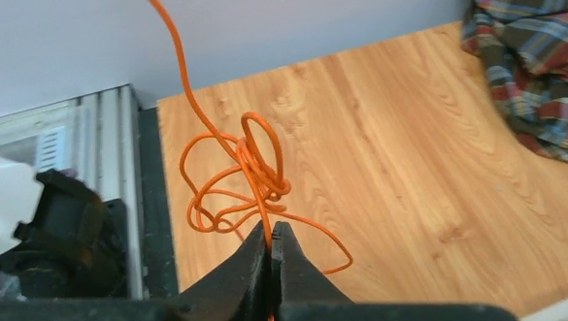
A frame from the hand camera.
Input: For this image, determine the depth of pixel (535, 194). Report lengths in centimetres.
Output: 43.9 centimetres
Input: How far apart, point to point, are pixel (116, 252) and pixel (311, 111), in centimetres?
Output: 29.2 centimetres
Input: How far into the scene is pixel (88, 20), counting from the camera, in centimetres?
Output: 54.7 centimetres
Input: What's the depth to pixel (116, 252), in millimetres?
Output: 425 millimetres
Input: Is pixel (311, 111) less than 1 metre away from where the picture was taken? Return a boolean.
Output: True
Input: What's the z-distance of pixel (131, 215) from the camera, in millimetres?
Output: 483 millimetres
